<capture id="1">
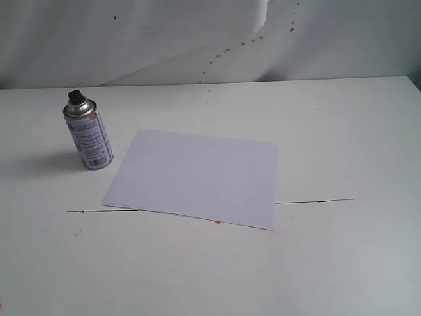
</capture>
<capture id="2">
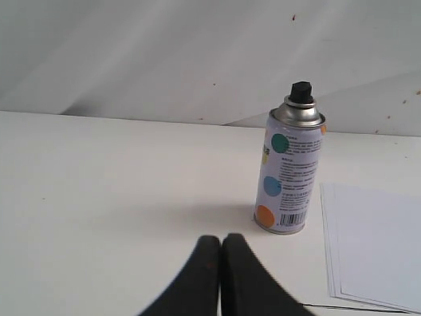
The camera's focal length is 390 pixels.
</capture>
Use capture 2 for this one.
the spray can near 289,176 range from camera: 40.0 cm
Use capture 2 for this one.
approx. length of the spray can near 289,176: 16.6 cm
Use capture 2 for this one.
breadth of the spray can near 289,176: 5.7 cm
